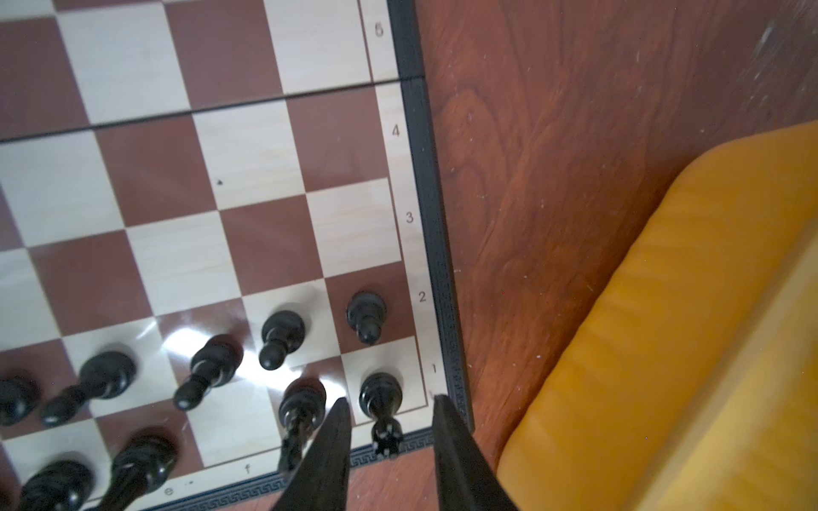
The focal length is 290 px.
Operator: Which vertical rule-of-thirds line is the yellow tub at <663, 354> nearer to: right or left?
Robot: right
Operator: From which side should air be blown at the yellow tub at <663, 354> to move it away from the photo's middle, left or right?
Robot: left
